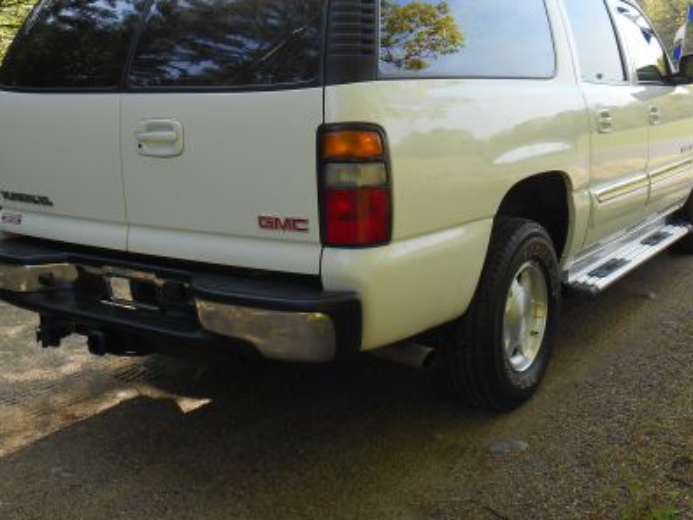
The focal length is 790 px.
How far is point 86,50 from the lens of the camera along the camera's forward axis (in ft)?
10.4

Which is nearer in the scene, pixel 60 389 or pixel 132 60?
pixel 132 60

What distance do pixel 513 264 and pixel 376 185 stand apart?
985 mm

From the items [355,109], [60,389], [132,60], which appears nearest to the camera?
[355,109]

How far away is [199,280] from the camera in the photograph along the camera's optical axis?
278 centimetres

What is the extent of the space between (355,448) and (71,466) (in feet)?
3.66

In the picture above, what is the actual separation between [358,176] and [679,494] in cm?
160

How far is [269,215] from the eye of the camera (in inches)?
105

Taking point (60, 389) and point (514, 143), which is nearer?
point (514, 143)

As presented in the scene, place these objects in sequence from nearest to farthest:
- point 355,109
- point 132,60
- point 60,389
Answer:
point 355,109, point 132,60, point 60,389

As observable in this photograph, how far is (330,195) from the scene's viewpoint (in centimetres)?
255

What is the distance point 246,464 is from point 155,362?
1.29m

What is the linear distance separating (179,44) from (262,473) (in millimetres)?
1646

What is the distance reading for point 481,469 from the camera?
10.0ft

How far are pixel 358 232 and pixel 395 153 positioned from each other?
0.30 metres

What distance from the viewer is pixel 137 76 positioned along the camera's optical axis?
2958 mm

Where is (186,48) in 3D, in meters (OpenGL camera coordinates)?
(-0.59, 0.78, -2.87)

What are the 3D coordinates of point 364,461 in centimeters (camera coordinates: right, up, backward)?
(7, -79, -316)

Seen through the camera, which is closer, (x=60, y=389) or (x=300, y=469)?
(x=300, y=469)

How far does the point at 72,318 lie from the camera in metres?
3.14

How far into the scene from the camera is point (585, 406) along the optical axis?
358 cm

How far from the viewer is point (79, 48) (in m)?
3.20

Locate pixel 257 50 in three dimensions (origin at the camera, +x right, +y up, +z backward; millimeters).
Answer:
(-311, 731, -2709)
